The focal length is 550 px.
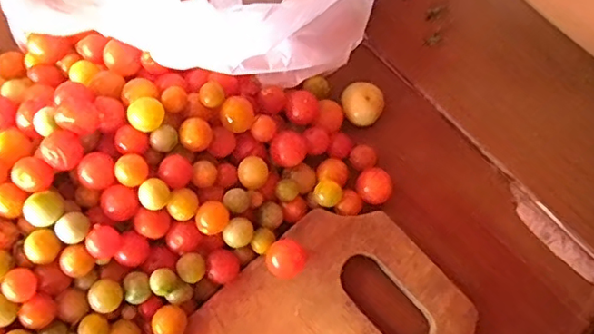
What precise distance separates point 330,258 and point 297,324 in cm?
4.1

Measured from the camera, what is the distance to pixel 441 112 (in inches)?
14.09

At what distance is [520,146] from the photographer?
35.2 cm

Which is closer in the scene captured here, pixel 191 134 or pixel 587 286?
pixel 191 134

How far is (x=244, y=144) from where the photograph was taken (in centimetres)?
32.0

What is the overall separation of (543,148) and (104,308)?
0.918 feet

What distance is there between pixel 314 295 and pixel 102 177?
13.2 centimetres

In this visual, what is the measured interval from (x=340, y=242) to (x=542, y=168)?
5.57 inches

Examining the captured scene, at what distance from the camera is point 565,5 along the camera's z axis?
0.285 m

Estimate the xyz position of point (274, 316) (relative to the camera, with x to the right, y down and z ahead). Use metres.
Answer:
(-0.012, 0.084, 0.306)

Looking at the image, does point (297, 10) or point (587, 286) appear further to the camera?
point (587, 286)

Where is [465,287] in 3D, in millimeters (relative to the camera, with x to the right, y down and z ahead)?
(101, 72, 328)

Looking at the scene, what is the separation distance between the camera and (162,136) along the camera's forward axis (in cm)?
29.2

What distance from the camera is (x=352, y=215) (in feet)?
1.057

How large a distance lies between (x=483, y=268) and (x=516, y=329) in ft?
0.128

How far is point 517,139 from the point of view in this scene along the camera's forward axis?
1.159 ft

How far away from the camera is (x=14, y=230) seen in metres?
0.282

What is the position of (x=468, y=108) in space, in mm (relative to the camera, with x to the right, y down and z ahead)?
(112, -38, 358)

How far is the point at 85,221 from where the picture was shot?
0.279 m

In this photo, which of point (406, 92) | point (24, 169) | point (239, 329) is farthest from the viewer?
point (406, 92)

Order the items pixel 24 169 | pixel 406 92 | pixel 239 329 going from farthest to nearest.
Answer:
pixel 406 92
pixel 239 329
pixel 24 169

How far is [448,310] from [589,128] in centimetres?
15.8

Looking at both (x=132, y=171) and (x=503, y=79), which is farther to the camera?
(x=503, y=79)
